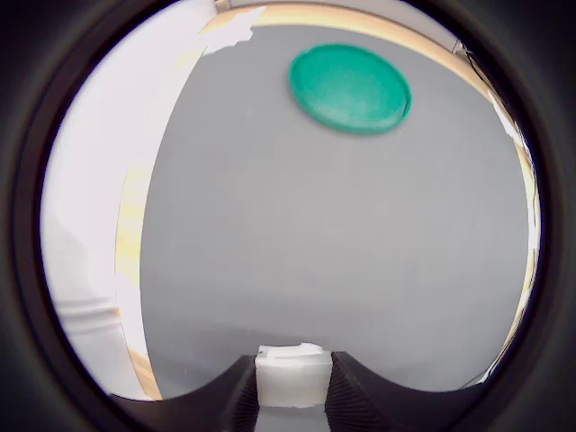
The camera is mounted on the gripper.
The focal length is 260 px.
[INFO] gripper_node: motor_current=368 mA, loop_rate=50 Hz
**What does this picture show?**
A round-edged wrist or gripper camera view looks down on a grey surface with a light wooden border and a green oval object lying on it.

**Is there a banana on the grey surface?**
No, there isn't.

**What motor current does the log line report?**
368 mA

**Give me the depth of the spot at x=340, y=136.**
Maybe 13.7 centimeters.

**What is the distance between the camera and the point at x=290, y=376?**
About 7.1 centimeters from the camera.

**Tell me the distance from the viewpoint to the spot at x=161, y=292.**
Around 13.4 centimeters.

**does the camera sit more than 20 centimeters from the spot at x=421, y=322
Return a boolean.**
False

